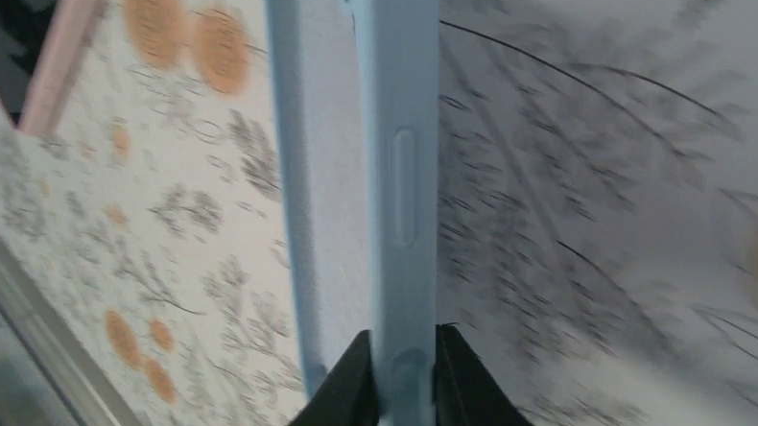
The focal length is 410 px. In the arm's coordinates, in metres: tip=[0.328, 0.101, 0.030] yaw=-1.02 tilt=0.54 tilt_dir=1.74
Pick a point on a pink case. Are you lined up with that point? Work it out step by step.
Pink case: pixel (46, 89)
Going straight down, the gripper lands at: (454, 305)
Gap right in the image: about -0.208 m
Gap up in the image: about 0.064 m
Image right, in the arm's axes = (cos(yaw), sin(yaw)) = (cos(-1.02), sin(-1.02)) = (0.523, -0.852)
Image up, in the arm's axes = (-sin(yaw), cos(yaw)) = (0.852, 0.523)
Move = gap right * image right + gap up * image up = -0.208 * (0.523, -0.852) + 0.064 * (0.852, 0.523) = (-0.054, 0.211) m
Target = tip + move = (0.328, 0.101) + (-0.054, 0.211) = (0.274, 0.312) m
Distance to move = sqrt((-0.054)^2 + 0.211^2) = 0.218 m
Lined up (within 0.02 m)? 0.218 >= 0.02, so no
